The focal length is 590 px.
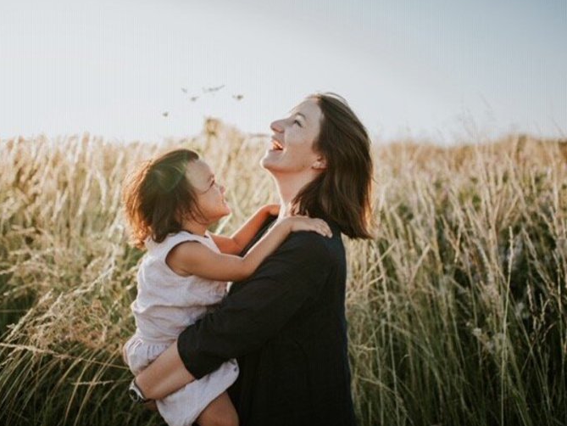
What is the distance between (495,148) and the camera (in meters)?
6.77

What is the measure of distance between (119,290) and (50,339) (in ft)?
2.16

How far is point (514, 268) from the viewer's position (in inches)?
126

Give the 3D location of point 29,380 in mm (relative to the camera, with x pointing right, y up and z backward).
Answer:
(-1109, -730, -2553)

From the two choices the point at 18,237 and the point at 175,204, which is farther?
the point at 18,237

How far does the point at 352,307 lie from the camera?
2903 millimetres

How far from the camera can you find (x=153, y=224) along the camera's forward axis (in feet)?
6.24

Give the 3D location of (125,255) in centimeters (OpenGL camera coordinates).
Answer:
(-88, -23, -327)

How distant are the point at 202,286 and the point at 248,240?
0.40m

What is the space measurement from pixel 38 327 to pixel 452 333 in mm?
1875

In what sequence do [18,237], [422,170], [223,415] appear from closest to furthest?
[223,415], [18,237], [422,170]

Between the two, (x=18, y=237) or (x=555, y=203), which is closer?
(x=555, y=203)

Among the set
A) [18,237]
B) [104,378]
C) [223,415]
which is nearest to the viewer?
[223,415]

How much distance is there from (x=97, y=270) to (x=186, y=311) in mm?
1288

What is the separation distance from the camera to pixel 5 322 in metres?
2.83

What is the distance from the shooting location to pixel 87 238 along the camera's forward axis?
10.3 feet

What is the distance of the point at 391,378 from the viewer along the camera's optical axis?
2.92 metres

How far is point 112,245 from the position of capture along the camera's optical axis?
2.83 m

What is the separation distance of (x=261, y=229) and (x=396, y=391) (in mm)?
961

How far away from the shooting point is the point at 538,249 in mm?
3385

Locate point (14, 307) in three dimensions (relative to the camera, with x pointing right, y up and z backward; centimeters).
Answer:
(-135, -47, -293)

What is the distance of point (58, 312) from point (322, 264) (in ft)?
3.86

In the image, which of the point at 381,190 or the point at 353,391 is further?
the point at 381,190
